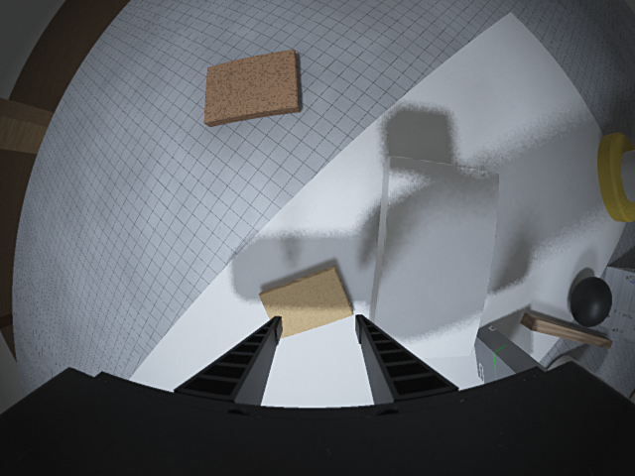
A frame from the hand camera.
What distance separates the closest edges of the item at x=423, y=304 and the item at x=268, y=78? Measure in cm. 6
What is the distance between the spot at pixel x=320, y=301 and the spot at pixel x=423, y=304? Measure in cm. 6
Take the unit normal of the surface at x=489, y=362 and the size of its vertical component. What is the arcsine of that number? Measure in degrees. 0
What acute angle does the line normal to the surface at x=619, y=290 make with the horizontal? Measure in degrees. 0
